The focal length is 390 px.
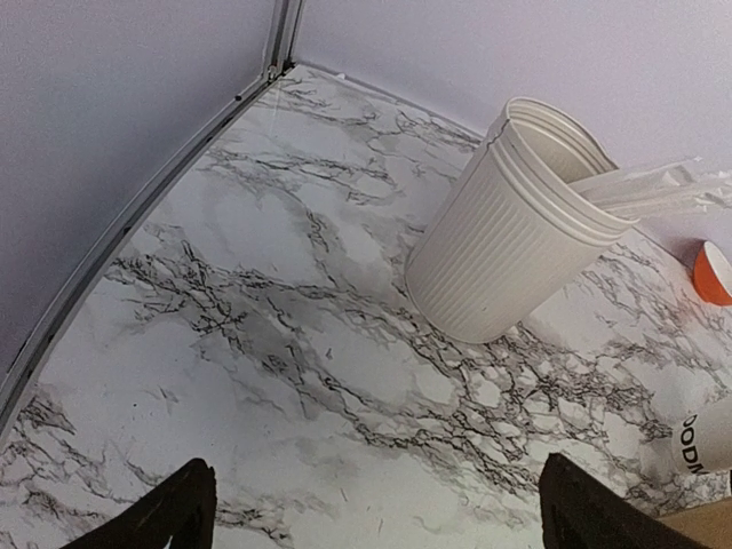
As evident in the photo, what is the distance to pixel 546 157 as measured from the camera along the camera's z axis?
25.2 centimetres

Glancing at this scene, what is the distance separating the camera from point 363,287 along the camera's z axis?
0.291m

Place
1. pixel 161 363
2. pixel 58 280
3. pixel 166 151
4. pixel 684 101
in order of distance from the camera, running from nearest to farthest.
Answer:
1. pixel 161 363
2. pixel 58 280
3. pixel 166 151
4. pixel 684 101

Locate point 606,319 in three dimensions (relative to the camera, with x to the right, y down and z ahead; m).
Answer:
(0.250, 0.040, 0.361)

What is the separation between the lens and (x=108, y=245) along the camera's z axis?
259 millimetres

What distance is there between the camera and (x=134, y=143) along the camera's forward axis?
27.8 centimetres

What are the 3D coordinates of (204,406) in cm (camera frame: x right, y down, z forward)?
(-10.2, 7.5, 21.0)

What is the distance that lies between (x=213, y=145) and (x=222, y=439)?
0.259 metres

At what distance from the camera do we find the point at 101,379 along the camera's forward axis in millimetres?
196

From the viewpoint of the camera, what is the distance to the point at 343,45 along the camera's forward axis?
17.89 inches

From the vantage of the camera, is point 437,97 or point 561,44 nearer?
point 561,44

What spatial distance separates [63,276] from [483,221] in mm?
313

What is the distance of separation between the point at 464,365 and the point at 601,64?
407 mm

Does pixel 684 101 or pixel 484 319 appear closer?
pixel 484 319

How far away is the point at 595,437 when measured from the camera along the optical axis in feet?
0.913

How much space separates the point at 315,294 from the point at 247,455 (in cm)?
12.2

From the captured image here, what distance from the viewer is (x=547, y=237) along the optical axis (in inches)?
7.56

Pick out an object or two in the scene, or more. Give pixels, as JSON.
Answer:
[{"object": "small orange-and-white bowl", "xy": [711, 271]}, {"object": "brown paper bag", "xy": [699, 531]}]
